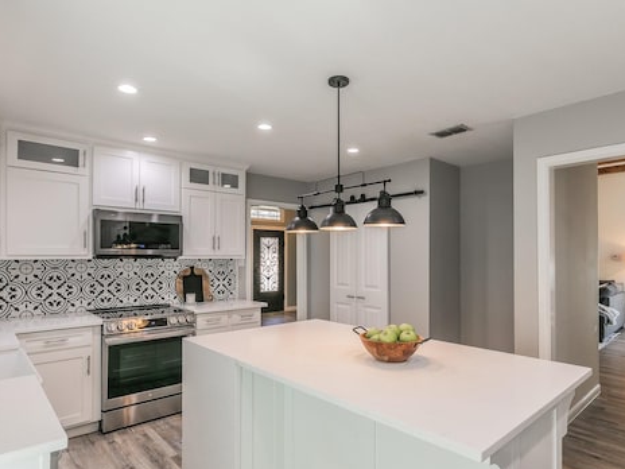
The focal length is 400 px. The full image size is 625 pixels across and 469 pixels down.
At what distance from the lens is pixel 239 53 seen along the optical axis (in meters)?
2.09

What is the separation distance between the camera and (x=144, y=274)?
4056mm

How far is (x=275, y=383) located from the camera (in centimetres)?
216

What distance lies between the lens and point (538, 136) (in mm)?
2924

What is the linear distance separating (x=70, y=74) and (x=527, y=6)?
2376 millimetres

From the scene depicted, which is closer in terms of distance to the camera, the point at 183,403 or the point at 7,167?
the point at 183,403

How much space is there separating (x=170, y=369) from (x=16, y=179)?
78.4 inches

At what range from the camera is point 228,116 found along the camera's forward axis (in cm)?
300

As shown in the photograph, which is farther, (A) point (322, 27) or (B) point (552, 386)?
(A) point (322, 27)

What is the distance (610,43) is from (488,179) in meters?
2.57

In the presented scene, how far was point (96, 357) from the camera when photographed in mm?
3201

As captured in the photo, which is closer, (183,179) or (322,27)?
(322,27)

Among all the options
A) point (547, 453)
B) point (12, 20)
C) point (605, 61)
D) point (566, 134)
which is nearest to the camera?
point (547, 453)

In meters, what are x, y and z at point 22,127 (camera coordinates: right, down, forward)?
(-2.27, -0.83, 3.16)

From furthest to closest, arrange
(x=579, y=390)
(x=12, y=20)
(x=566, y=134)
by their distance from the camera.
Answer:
1. (x=579, y=390)
2. (x=566, y=134)
3. (x=12, y=20)

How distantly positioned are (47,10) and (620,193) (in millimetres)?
9437

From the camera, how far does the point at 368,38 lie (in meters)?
1.95

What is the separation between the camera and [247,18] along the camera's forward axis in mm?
1794

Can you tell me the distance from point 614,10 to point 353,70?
1.20 metres

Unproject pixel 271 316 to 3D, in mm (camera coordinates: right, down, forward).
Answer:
(-865, 1732, 8263)

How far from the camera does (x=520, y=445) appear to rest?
132cm

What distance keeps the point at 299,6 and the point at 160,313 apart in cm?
285

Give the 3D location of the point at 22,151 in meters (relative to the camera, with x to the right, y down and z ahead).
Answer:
(-2.29, -0.65, 3.18)
